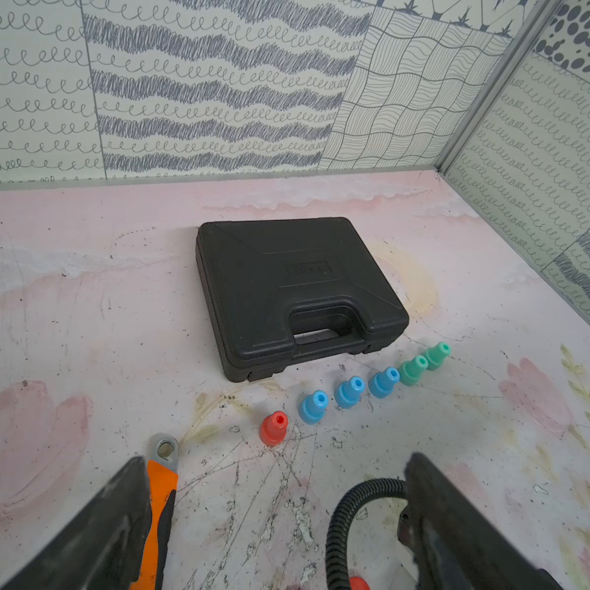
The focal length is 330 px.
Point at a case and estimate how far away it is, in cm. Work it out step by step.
Location: (291, 275)
Opposite edges: (285, 219), (319, 358)
Apparent span = √((319 - 285)² + (358 - 219)²) = 143 px
Real span ≈ 18.2 cm
Distance = focal length × real span / apparent span = 330 × 18.2 / 143 = 42.0 cm
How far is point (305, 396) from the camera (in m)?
0.38
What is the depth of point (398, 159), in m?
0.81
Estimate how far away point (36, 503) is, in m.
0.27
